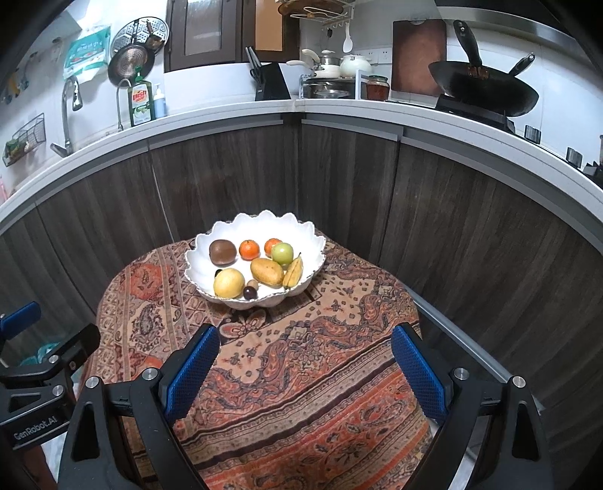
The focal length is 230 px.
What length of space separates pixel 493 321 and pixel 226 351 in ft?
1.599

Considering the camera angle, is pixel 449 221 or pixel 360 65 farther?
pixel 360 65

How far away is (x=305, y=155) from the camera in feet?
2.193

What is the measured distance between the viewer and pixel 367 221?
21.63 inches

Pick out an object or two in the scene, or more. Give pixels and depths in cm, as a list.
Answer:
- white scalloped bowl [227, 229]: 53.5 cm
- patterned cloth [320, 358]: 33.3 cm

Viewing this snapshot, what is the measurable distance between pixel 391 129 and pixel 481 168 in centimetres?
19.7

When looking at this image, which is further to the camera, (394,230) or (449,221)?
(394,230)

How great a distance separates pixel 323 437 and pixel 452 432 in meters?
0.264

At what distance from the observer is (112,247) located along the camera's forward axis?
51.1 centimetres

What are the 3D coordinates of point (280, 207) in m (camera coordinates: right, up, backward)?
(-0.082, 0.181, -0.795)

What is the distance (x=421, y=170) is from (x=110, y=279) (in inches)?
34.80

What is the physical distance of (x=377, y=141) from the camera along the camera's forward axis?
42.8 cm

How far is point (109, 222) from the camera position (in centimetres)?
47.3

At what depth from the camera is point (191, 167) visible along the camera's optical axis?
0.550m

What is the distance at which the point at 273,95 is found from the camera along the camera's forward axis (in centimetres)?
92.5

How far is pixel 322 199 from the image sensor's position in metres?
0.680

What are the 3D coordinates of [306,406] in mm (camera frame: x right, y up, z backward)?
(2, -200, -271)

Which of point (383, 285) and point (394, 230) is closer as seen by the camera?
point (383, 285)
